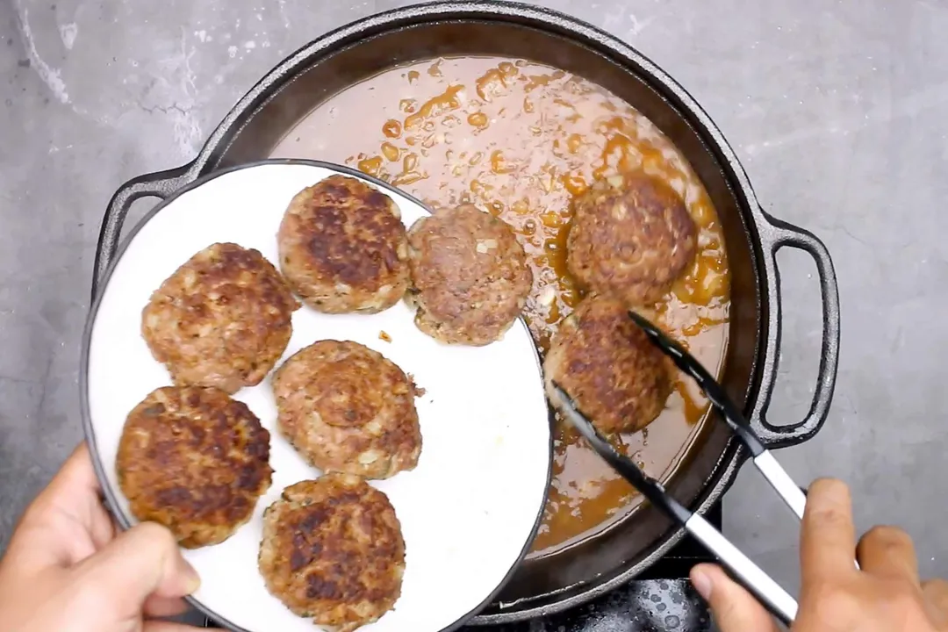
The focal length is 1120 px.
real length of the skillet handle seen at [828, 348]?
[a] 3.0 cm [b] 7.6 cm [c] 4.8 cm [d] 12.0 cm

[d] 12.0 cm

